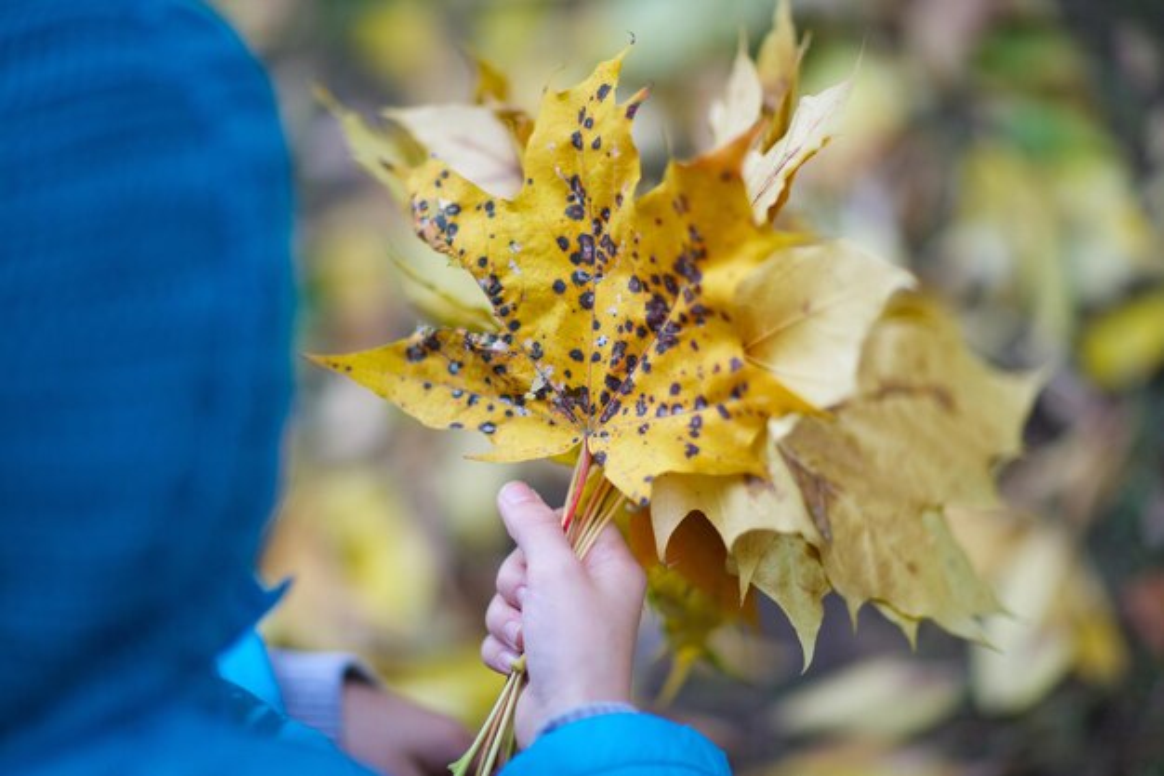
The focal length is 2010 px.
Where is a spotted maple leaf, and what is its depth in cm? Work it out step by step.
Location: (592, 306)
Endpoints: (439, 160), (733, 469)
Size in the image = sqrt((733 - 439)**2 + (469 - 160)**2) = 427 px
Actual size ~ 14.5 cm
Depth = focal length * actual size / size in the image = 2010 * 14.5 / 427 = 68.3 cm
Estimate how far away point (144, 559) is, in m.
0.598
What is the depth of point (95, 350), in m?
0.582
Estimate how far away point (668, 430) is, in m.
0.668
